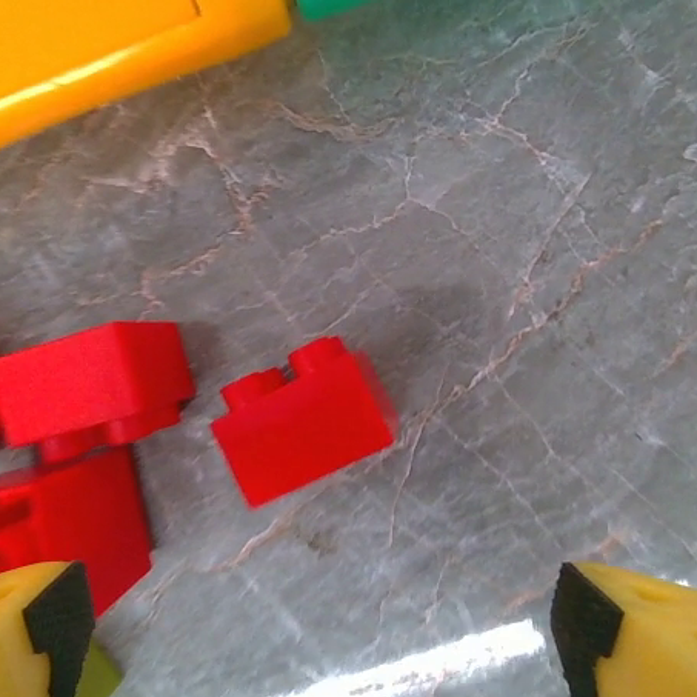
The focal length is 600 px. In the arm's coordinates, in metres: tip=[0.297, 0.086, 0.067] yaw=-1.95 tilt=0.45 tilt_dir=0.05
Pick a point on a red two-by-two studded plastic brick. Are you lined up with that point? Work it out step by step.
Red two-by-two studded plastic brick: pixel (286, 434)
Spot straight below the gripper: (364, 499)
Gap right in the image ≈ -0.011 m
Gap up in the image ≈ 0.020 m
Image right, in the arm's axes = (cos(yaw), sin(yaw)) = (cos(-1.95), sin(-1.95)) = (-0.370, -0.929)
Image up, in the arm's axes = (-sin(yaw), cos(yaw)) = (0.929, -0.370)
Move = gap right × image right + gap up × image up = -0.011 × (-0.370, -0.929) + 0.020 × (0.929, -0.370) = (0.023, 0.003) m
Goal = tip + move = (0.297, 0.086) + (0.023, 0.003) = (0.320, 0.089) m
Length of the move = √(0.023² + 0.003²) = 0.023 m
Lined up (within 0.02 m)? 0.023 ≥ 0.02, so no
